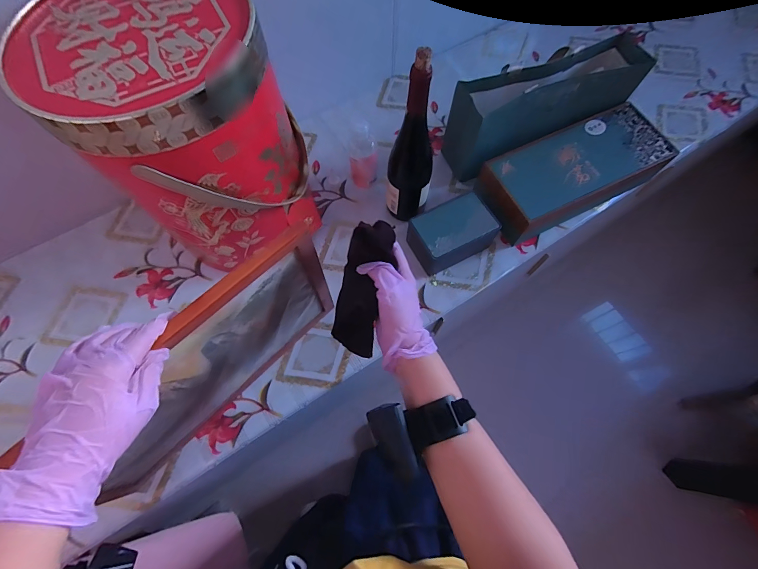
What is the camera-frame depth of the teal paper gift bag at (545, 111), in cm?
70.3
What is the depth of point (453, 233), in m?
0.63
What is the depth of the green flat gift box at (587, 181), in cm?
70.4
